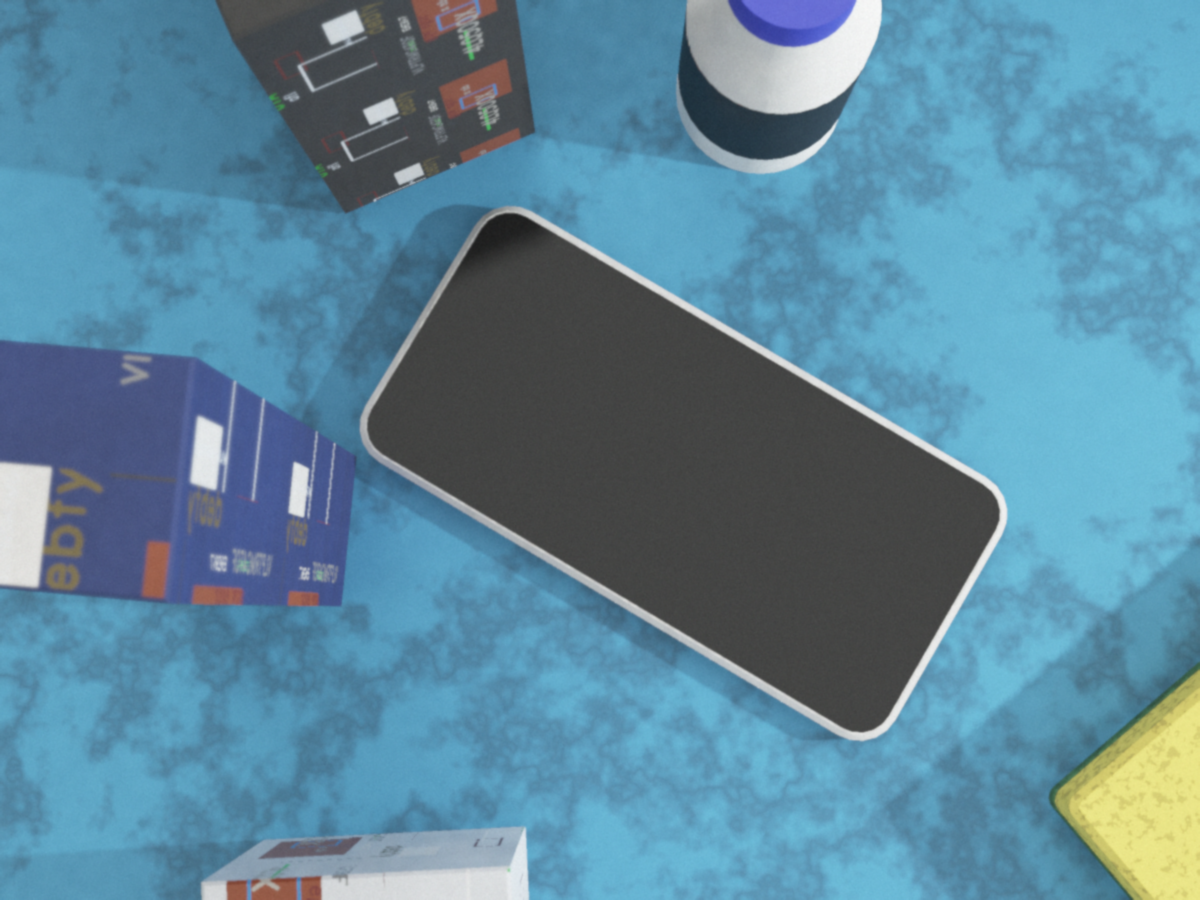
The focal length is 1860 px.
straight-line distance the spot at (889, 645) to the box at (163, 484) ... 23.6 cm
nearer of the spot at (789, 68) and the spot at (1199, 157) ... the spot at (789, 68)
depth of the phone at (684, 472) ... 48.0 cm
